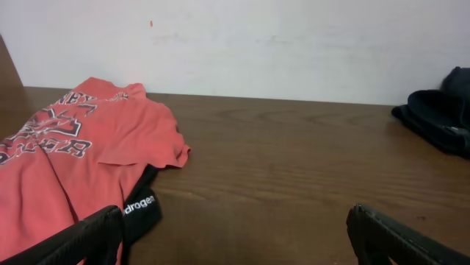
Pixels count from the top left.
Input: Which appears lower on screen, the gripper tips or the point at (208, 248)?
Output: the point at (208, 248)
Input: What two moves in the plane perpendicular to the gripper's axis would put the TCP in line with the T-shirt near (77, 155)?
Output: left: 232 mm, then down: 109 mm
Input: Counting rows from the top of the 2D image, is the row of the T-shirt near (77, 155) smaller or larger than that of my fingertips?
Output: smaller
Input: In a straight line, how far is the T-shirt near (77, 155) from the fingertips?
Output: 339 mm
